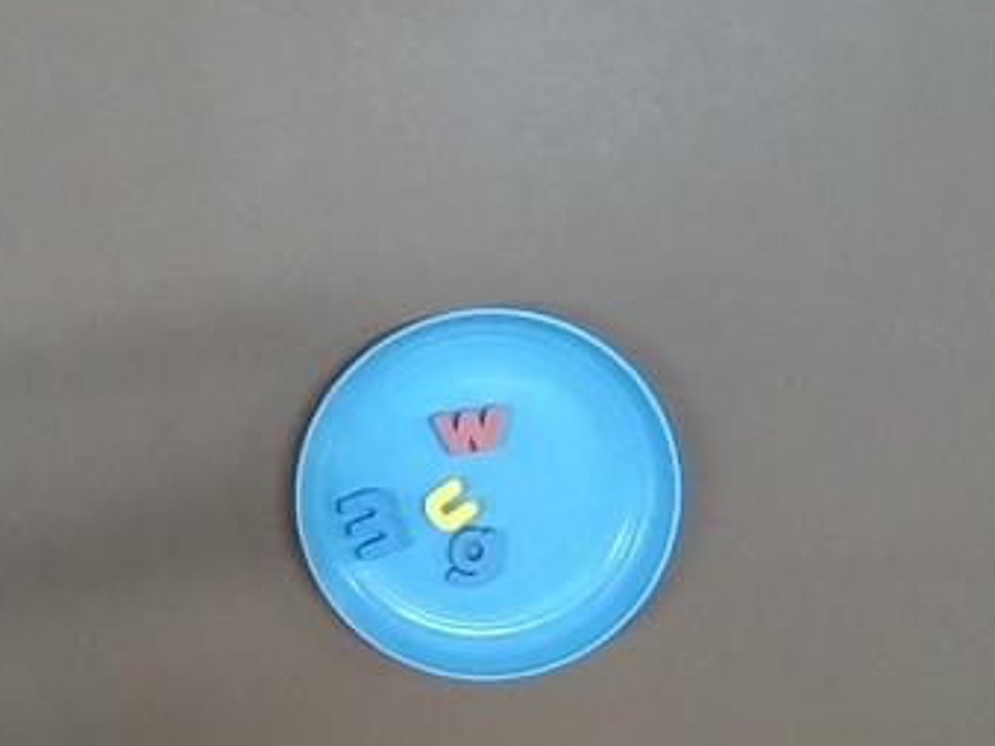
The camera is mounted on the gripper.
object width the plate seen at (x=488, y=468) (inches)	7.8
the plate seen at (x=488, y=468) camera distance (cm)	60.0
